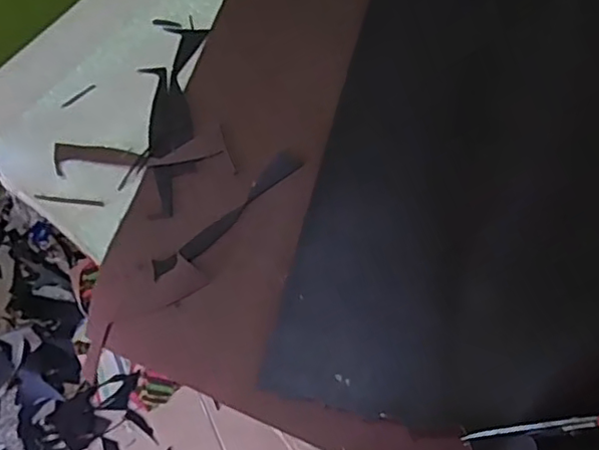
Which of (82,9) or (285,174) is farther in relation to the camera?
(82,9)

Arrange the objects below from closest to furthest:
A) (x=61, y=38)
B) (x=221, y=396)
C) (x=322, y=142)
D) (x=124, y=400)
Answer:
(x=221, y=396)
(x=322, y=142)
(x=61, y=38)
(x=124, y=400)

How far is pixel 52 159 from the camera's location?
0.631 meters

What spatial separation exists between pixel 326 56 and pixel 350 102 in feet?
0.172

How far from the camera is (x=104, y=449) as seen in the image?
1273 mm

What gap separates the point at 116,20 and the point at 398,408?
481mm

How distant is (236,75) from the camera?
631mm

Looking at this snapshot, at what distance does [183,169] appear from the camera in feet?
2.010

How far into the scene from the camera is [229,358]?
0.537 m

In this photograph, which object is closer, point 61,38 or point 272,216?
point 272,216

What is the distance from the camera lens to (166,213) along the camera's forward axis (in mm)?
599

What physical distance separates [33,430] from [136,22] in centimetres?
96.4

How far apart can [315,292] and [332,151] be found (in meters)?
0.140

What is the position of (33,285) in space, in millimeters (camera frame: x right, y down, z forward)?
(-565, 135, 1407)

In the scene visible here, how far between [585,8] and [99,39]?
50.3 centimetres

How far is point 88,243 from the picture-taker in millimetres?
600

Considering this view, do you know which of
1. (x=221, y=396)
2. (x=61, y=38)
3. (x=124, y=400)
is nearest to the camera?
(x=221, y=396)

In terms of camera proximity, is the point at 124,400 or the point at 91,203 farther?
the point at 124,400

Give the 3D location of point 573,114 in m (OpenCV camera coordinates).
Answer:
(0.311, -0.126, 0.657)

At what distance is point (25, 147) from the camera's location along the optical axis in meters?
0.636

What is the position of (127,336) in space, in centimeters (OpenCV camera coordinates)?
(-15.2, 10.2, 57.1)

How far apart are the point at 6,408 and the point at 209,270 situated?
970mm

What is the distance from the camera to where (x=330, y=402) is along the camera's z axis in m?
0.511
